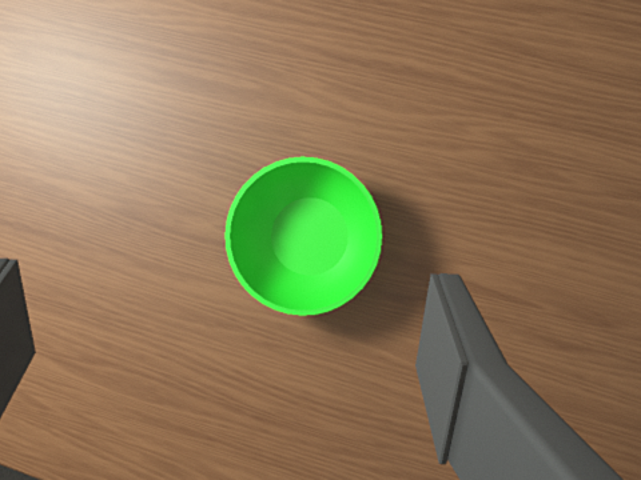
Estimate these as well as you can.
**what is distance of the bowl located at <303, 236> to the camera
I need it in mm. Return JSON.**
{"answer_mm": 429}

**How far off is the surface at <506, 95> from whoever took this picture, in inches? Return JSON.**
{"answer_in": 16.4}

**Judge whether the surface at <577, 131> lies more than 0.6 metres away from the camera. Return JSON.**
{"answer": false}

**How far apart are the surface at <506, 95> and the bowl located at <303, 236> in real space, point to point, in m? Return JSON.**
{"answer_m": 0.154}

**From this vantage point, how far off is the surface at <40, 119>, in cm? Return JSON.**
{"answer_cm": 45.9}

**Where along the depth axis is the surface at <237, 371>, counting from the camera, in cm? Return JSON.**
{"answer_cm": 43.9}

